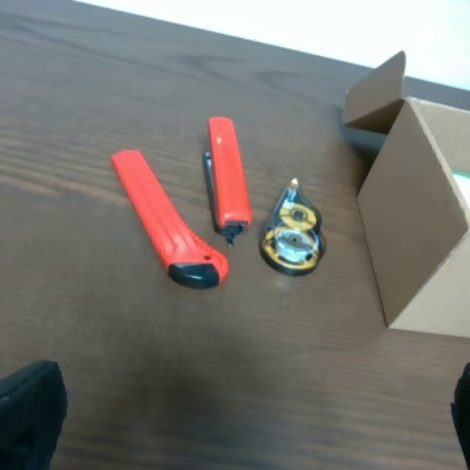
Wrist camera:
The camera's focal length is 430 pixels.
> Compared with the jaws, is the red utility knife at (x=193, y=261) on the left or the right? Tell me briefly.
Left, no doubt.
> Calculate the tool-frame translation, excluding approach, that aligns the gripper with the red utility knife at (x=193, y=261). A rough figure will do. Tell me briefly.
Move 0.04 m to the left and 0.06 m down.
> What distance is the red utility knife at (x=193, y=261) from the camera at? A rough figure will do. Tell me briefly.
I'd estimate 0.27 m.
